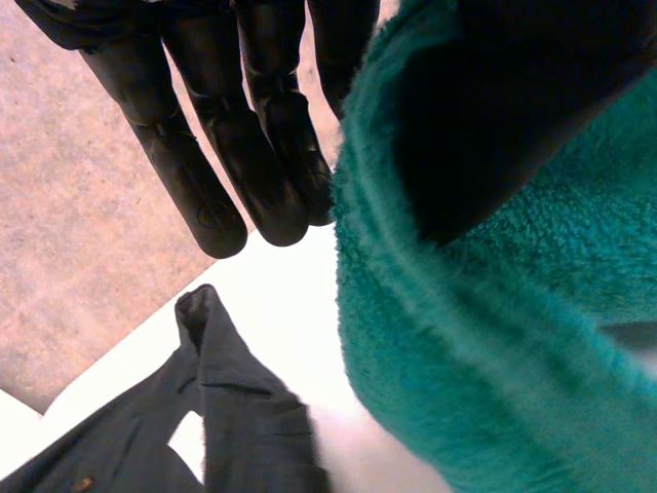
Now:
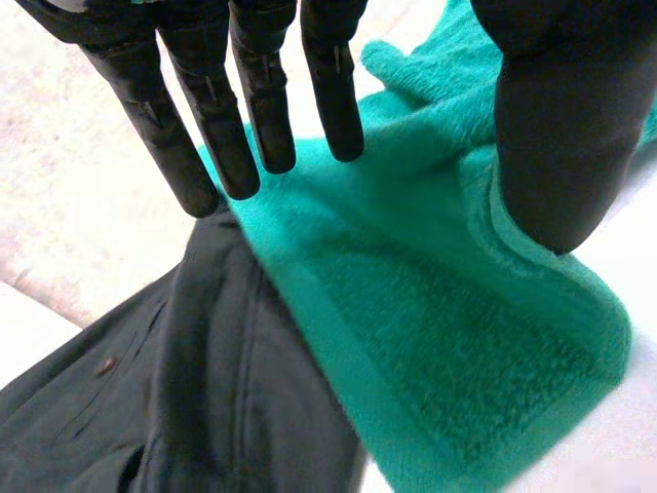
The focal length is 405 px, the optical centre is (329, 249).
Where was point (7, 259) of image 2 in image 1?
out of view
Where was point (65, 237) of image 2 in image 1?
[22, 310]
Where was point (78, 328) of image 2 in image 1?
[19, 400]
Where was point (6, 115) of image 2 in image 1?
out of view
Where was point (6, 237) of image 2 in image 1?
out of view
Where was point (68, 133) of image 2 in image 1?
[44, 212]
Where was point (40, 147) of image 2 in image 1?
[13, 224]
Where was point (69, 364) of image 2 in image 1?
[41, 480]
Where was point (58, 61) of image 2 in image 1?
[47, 148]
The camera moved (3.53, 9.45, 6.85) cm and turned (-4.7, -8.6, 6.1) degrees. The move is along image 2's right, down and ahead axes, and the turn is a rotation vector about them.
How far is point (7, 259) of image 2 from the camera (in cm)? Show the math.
Match in image 1: out of view, so can't triangulate
Estimated depth: about 54.5 cm
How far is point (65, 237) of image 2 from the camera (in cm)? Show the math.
Match in image 1: (22, 310)
Lens distortion: small
Corrected for the turn = (22, 310) rotated by (4.7, 8.6, -6.1) degrees = (117, 298)
Parallax in y = 298 - 237 = 61 px
Pixels from centre = 298 - 249 = 49 px
Depth = (focal length * move down - pixels from centre * move ahead) / parallax = (405 * 9.45 - 49 * 6.85) / 61 = (3827.25 - 335.65) / 61 = 3491.6 / 61 = 57.2 cm
